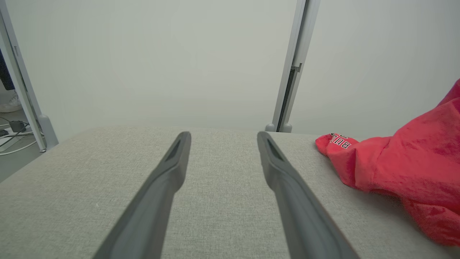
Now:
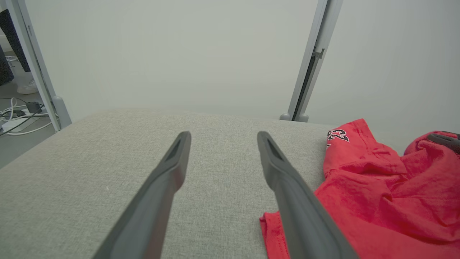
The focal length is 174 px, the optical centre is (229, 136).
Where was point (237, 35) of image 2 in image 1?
[220, 53]
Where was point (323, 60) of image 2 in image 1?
[301, 74]
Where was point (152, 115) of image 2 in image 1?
[140, 132]
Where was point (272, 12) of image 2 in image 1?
[252, 31]
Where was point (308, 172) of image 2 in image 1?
hidden
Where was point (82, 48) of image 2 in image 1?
[68, 67]
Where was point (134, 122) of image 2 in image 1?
[122, 139]
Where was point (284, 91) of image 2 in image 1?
[267, 103]
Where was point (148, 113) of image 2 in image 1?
[136, 130]
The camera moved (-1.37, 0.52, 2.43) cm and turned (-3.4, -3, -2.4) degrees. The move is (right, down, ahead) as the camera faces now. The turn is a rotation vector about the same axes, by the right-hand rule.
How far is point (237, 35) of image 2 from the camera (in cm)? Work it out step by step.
Same point in image 1: (220, 53)
Lens distortion: small
Corrected for the turn = (220, 53) rotated by (3.4, 3, 2.4) degrees = (233, 40)
Disparity in y = 40 - 35 = 5 px, too small to triangulate
Estimated depth ≈ 63.8 cm
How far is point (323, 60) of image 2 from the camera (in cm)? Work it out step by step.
Same point in image 1: (301, 74)
Lens distortion: small
Corrected for the turn = (301, 74) rotated by (3.4, 3, 2.4) degrees = (317, 64)
Disparity in x = 317 - 323 = -6 px, too small to triangulate
Estimated depth ≈ 67.2 cm
